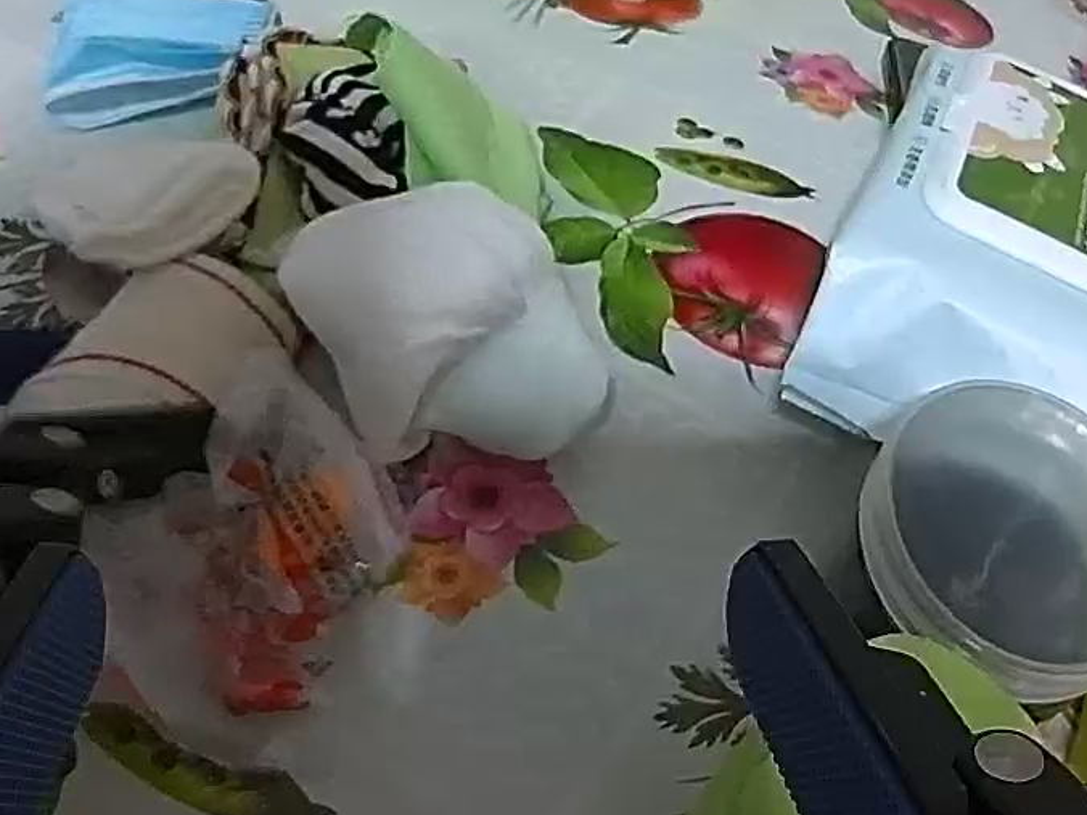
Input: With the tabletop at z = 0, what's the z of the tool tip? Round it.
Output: 8cm
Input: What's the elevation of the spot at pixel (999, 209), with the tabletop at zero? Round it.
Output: 6cm
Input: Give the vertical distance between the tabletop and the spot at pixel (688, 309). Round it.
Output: 0cm
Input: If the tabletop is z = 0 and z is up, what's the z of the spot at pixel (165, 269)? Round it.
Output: 5cm
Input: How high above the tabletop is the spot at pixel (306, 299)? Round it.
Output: 5cm
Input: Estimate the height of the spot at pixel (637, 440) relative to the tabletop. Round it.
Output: 0cm
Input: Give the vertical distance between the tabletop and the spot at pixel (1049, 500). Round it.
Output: 6cm
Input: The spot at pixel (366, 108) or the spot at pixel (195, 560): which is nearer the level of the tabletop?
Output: The spot at pixel (195, 560)
